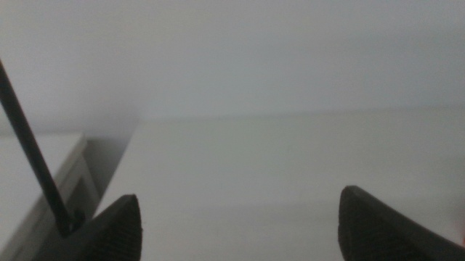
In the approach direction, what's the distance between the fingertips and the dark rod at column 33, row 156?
Estimated 12.3 in.
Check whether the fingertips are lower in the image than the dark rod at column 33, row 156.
Yes.
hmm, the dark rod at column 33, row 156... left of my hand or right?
My answer: left.
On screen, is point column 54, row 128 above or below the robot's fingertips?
In the 2D image, point column 54, row 128 is above the robot's fingertips.
